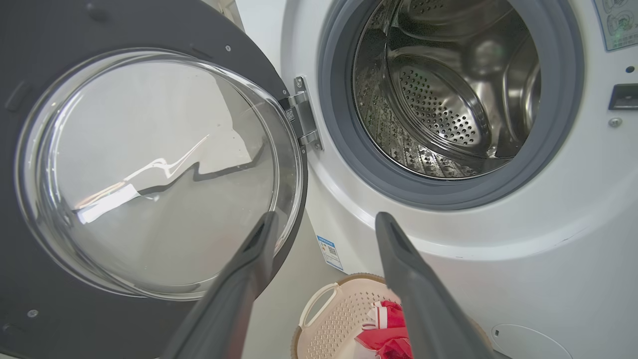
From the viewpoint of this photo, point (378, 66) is 0.556 m away.
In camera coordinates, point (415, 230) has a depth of 0.396 m.
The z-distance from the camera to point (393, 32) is 0.504 m.
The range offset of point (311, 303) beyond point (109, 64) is 0.207 m.
